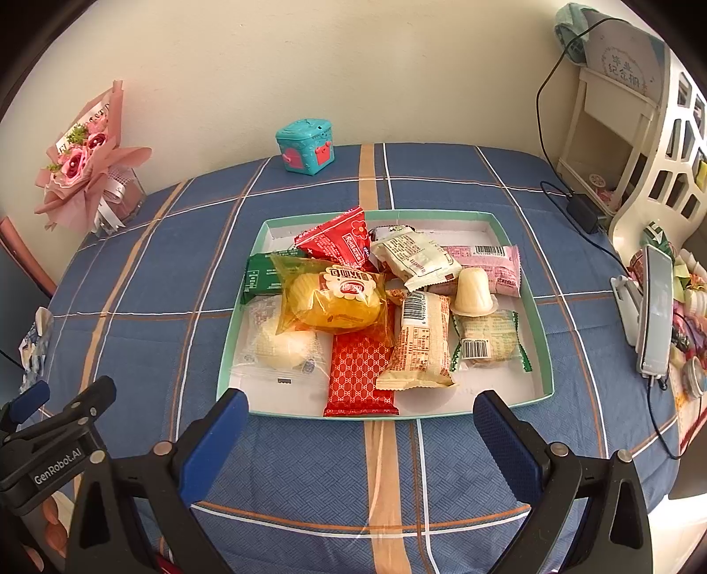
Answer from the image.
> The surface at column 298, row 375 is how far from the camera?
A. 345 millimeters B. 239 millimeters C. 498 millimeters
B
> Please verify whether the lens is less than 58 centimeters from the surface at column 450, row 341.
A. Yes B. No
A
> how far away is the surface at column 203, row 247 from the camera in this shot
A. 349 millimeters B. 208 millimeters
A
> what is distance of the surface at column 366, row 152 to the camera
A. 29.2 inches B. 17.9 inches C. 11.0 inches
B
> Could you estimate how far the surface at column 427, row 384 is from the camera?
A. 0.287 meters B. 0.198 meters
B
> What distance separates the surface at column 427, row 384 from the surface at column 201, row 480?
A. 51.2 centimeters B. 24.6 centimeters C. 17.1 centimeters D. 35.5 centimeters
C
